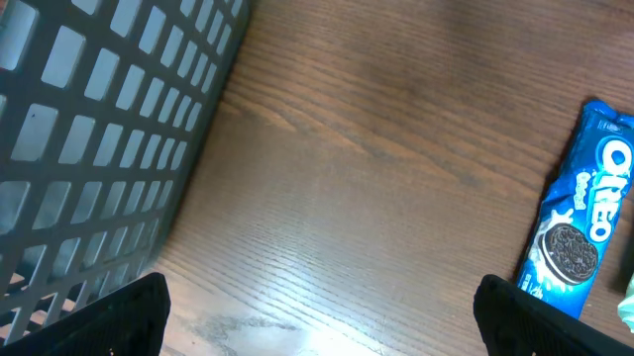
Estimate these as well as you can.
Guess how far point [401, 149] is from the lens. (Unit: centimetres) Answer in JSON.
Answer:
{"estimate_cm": 30.7}
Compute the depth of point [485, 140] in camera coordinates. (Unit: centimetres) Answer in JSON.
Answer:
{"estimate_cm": 29.7}
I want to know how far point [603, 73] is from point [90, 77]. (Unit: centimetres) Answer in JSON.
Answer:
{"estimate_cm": 39.4}
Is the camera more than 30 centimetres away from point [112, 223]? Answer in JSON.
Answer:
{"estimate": false}
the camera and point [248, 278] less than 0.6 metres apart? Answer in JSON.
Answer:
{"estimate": true}
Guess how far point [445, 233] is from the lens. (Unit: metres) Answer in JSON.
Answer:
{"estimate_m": 0.299}
